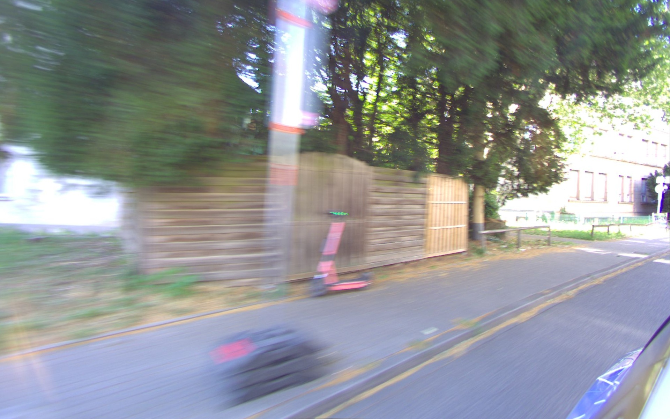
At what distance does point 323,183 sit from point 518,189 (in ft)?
28.7

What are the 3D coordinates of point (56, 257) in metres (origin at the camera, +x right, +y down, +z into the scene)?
(-4.57, 0.84, 5.76)

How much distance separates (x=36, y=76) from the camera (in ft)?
10.4

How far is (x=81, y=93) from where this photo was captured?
3.59 meters

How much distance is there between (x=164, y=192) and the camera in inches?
181

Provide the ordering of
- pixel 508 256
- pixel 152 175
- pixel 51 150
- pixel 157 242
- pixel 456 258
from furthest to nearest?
pixel 508 256
pixel 456 258
pixel 157 242
pixel 152 175
pixel 51 150

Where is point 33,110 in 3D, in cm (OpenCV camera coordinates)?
(-282, -87, 328)

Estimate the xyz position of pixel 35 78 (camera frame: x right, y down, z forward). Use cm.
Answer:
(-285, -118, 334)

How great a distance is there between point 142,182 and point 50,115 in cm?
97

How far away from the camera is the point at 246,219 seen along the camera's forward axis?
4945 mm

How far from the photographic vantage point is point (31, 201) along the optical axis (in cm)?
934

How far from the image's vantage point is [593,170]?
31647mm

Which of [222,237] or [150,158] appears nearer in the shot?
[150,158]

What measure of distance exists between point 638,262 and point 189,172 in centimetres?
1154

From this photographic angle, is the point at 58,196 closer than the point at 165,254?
Yes

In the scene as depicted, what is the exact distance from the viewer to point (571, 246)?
11.3 meters

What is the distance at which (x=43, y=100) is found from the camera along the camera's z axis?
11.0 feet

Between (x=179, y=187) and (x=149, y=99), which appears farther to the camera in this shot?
(x=179, y=187)

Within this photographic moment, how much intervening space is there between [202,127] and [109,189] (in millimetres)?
1186

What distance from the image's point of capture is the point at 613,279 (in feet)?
23.5

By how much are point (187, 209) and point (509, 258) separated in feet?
24.4

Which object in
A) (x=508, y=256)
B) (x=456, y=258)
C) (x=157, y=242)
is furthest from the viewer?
(x=508, y=256)

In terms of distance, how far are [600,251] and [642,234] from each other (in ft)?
33.0
